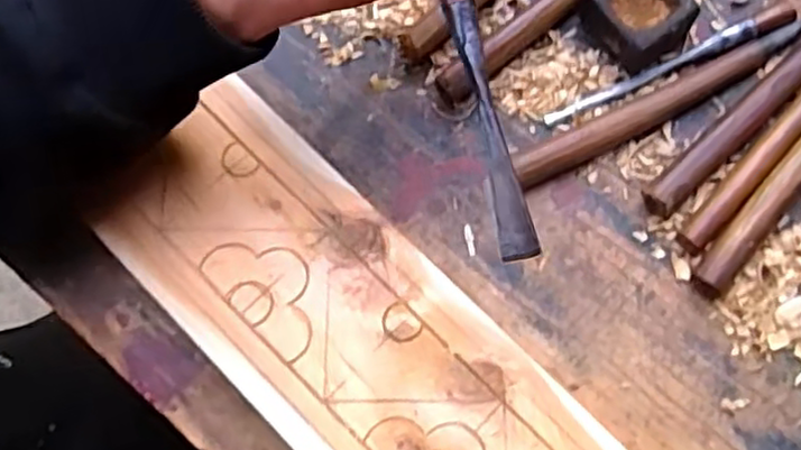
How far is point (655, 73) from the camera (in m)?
0.41
